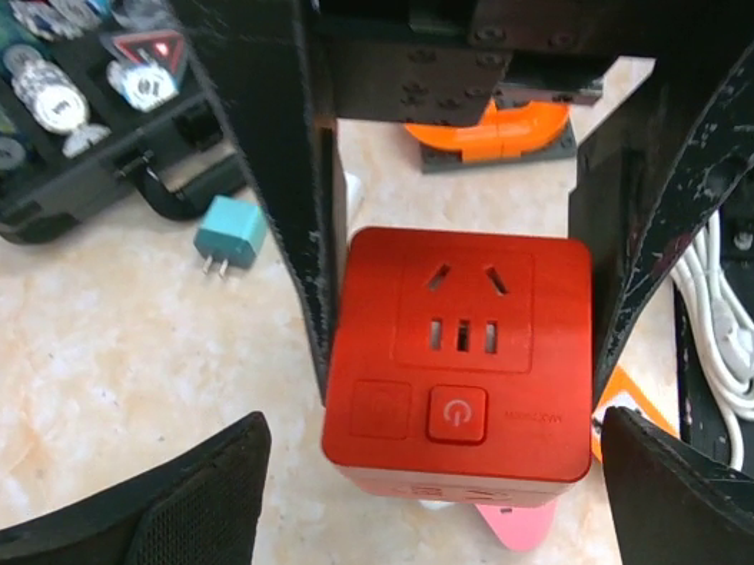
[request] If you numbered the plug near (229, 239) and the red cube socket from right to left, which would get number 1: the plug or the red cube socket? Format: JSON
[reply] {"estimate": "the red cube socket"}
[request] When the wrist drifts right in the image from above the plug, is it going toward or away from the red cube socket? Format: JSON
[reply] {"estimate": "toward"}
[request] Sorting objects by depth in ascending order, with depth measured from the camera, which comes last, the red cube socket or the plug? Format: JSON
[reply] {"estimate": "the plug"}
